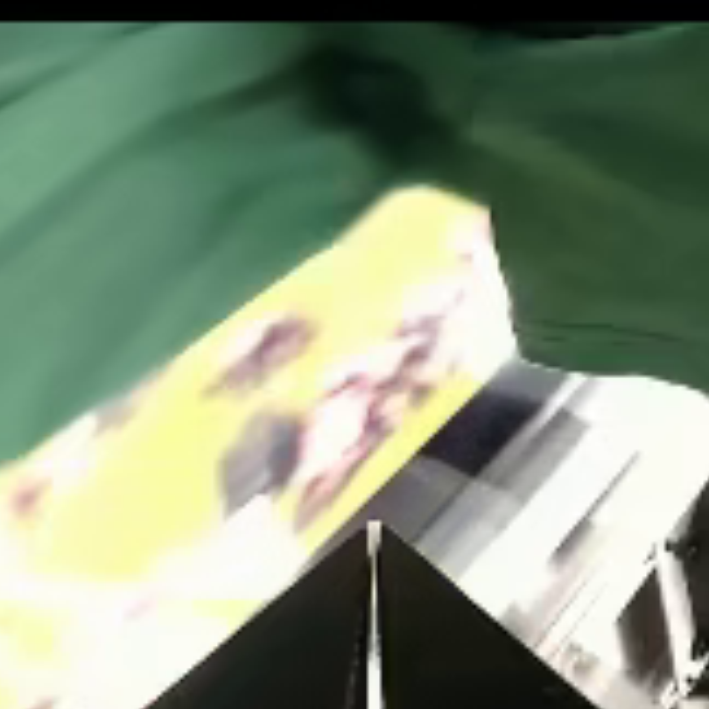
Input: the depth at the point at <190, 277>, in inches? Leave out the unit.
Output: 14
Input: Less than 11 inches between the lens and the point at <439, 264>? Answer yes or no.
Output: no
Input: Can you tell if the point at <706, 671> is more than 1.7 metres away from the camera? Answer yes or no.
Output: no
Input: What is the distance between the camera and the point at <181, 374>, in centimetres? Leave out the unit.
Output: 37
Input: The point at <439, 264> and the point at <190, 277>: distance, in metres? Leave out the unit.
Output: 0.14
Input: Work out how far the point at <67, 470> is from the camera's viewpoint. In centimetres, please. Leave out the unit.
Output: 34
